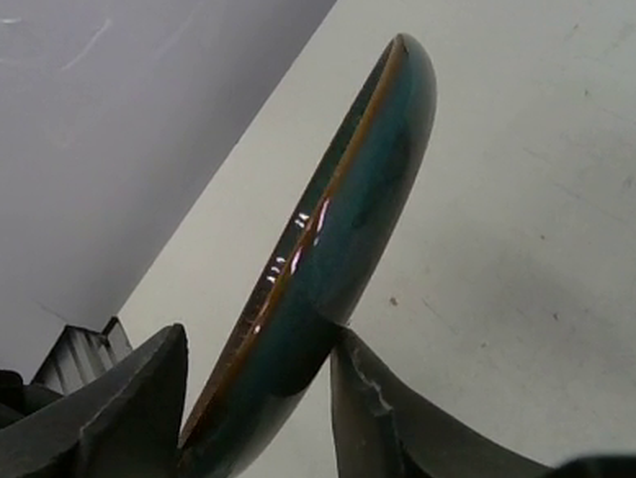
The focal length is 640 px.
sensor-to-pixel (610,302) distance (cm):
33.2
foreground pick, pixel (540,351) vs pixel (224,475):
pixel (224,475)
camera-to-pixel (589,470) distance (cm):
3.5
measured depth of pixel (188,197) (cm):
65.8
pixel (169,248) distance to camera (cm):
61.2
3D distance between pixel (159,207) and pixel (610,302) (cm):
44.6
